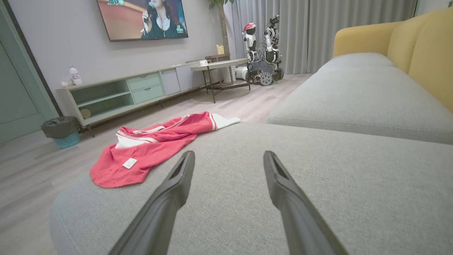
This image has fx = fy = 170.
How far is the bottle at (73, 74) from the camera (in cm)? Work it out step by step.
Real size ≈ 19.0 cm
Edge pixels: (70, 65), (78, 84)
Size in pixels = √((78 - 70)² + (84 - 65)²) = 21 px
Depth = focal length × real size / size in pixels = 170 × 19.0 / 21 = 153.8 cm
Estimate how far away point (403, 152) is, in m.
0.282
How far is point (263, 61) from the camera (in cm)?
289.0
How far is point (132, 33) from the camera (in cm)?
208.4
